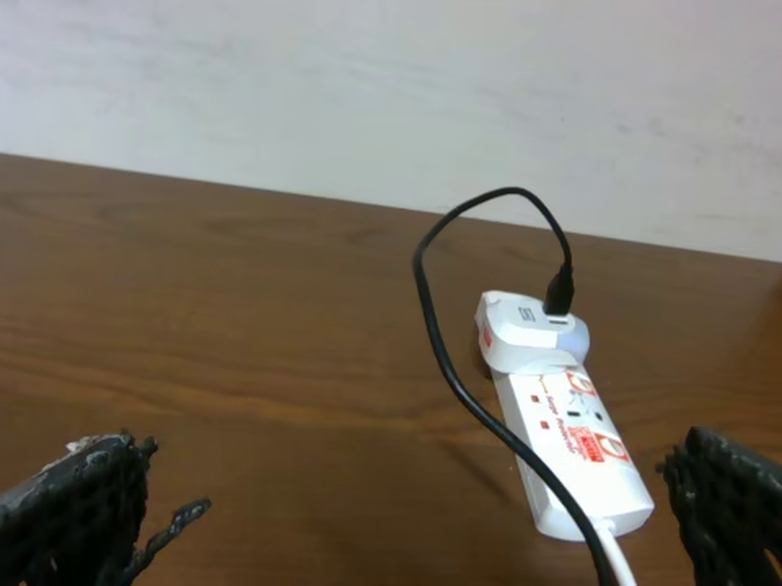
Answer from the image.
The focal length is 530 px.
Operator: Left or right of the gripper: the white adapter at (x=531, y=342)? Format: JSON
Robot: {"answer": "right"}
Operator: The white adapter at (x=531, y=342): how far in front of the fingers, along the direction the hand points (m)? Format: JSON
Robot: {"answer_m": 0.226}
